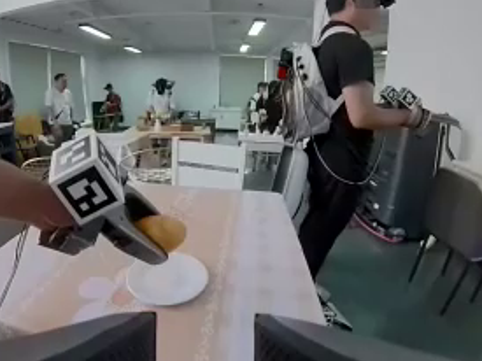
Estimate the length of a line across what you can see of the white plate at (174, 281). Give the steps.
Real span ≈ 14.2 cm
Edges: (130, 289), (205, 271)
Span in pixels = √((205 − 130)² + (289 − 271)²) = 77 px
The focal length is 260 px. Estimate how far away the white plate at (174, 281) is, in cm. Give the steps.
Distance from the camera = focal length × real span / span in pixels = 260 × 14.2 / 77 = 47.9 cm
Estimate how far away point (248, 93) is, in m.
5.409
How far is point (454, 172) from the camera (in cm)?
108.0
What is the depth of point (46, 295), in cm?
41.3
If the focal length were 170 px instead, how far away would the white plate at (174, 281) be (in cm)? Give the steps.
Distance from the camera = focal length × real span / span in pixels = 170 × 14.2 / 77 = 31.4 cm
